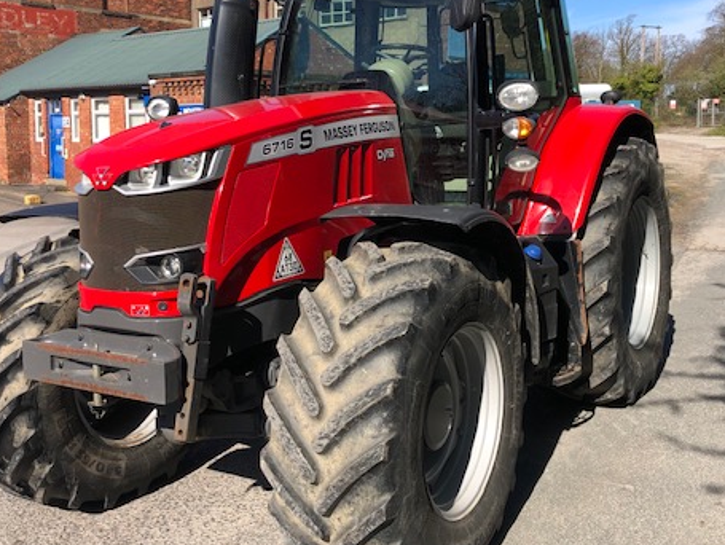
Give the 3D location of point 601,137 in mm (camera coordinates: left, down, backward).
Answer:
(-1281, -721, -4317)

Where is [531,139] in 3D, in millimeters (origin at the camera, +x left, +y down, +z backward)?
(-856, -674, -4102)

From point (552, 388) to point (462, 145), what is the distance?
1327 millimetres

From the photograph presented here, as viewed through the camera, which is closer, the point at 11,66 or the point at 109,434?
the point at 109,434

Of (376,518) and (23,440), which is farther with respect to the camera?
(23,440)

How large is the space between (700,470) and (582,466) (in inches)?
21.3

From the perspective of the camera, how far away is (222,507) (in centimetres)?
364

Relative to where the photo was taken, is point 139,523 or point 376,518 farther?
point 139,523

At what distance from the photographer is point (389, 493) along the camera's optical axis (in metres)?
2.48

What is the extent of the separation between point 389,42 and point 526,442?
211 centimetres

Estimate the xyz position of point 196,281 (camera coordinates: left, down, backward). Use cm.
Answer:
(54, 3, -271)

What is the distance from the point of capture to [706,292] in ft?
25.1

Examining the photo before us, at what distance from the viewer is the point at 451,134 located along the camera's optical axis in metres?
3.68

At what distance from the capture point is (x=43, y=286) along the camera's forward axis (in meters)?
3.37

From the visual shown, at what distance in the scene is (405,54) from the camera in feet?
12.3

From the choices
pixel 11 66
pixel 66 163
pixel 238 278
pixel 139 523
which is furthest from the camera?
pixel 11 66

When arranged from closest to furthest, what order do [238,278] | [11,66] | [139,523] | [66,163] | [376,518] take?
1. [376,518]
2. [238,278]
3. [139,523]
4. [66,163]
5. [11,66]

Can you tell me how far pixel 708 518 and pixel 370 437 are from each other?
1.75 m

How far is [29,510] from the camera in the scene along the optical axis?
12.0 feet

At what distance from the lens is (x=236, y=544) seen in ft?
10.9

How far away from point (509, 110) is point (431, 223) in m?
0.94

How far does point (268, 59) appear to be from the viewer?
13.8 feet

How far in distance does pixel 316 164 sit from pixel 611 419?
94.2 inches
